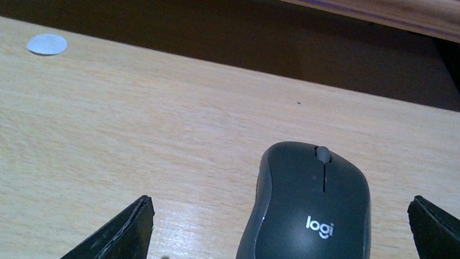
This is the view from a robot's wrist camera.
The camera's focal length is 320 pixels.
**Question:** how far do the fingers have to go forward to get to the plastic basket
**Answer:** The camera can't see the plastic basket from here.

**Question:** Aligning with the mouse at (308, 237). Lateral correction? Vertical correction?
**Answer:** 14 mm right; 25 mm down

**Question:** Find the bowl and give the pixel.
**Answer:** I'd need a view that shows the bowl, and this one doesn't.

